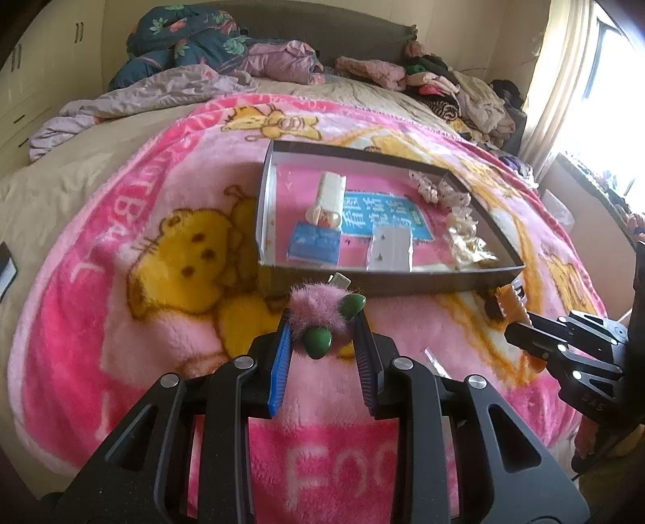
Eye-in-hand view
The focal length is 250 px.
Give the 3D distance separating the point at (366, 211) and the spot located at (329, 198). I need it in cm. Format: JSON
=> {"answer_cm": 7.6}
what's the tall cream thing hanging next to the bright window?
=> It's a curtain.
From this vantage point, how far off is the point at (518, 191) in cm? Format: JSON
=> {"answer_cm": 53.5}
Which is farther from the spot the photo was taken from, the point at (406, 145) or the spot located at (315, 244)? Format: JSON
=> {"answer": "point at (406, 145)"}
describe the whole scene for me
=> A black gripper reaches over a bed covered with a pink blanket printed with yellow cartoon bears. A shallow dark-rimmed box holding a few small items sits on the blanket, and a fuzzy pink item with green parts is near the gripper tips. Piles of clothes and bedding lie at the back of the bed, with a bright window on the right.
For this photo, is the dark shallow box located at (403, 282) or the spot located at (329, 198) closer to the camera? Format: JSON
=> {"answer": "dark shallow box"}
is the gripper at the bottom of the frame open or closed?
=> It's open, with a gap between the two jaws.
